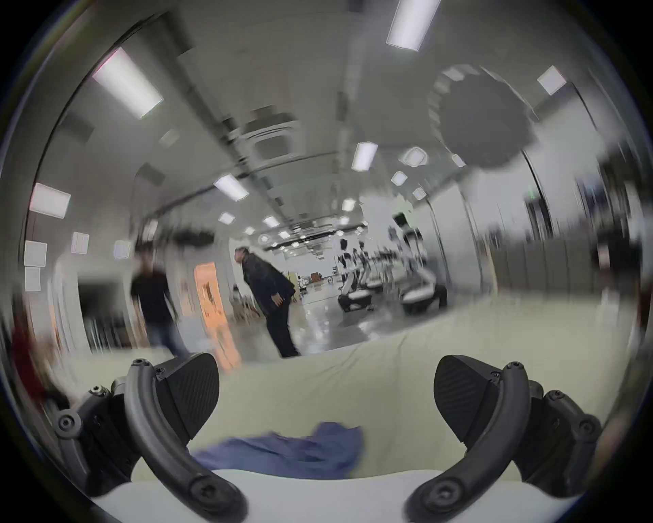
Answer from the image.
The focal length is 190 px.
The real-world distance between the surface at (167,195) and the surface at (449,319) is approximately 8.991 meters.
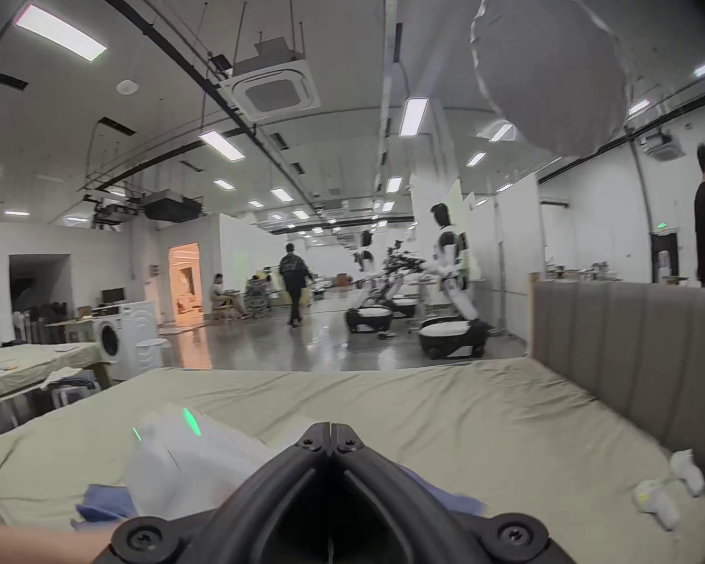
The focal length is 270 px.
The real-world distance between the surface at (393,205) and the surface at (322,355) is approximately 6.576 meters.
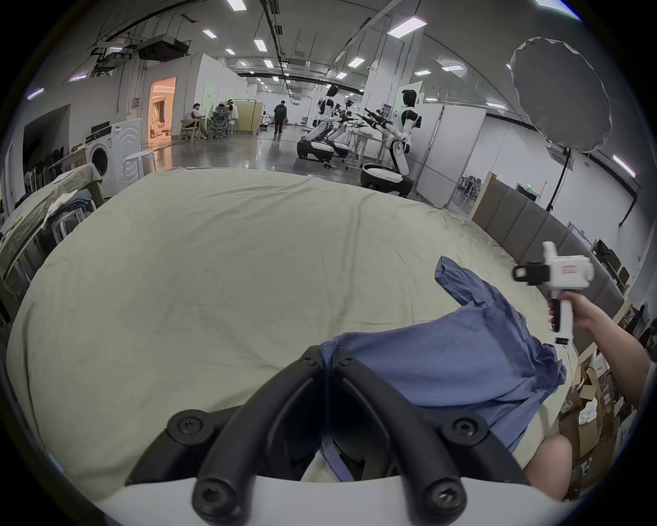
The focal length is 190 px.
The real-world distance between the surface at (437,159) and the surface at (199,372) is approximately 3.635 meters.
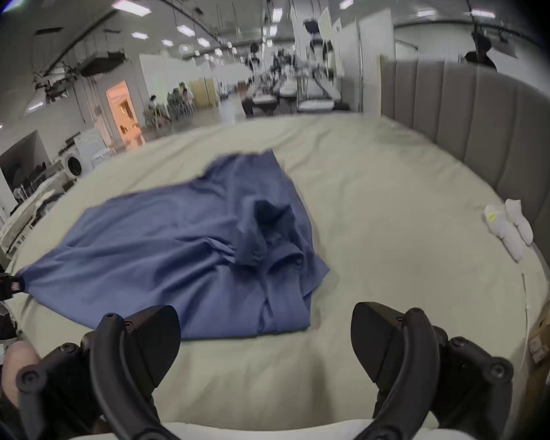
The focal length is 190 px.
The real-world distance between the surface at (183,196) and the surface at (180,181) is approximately 0.068 meters.
